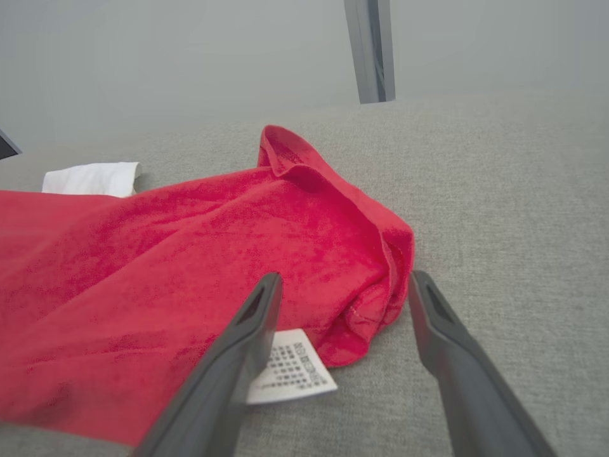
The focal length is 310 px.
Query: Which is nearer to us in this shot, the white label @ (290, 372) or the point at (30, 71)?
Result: white label @ (290, 372)
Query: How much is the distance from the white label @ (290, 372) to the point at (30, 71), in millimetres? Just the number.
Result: 979
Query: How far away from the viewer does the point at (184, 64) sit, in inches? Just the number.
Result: 25.7
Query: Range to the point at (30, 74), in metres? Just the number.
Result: 0.769
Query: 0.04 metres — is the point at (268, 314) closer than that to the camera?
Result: Nope.
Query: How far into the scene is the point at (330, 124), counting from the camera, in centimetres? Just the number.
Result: 28.9
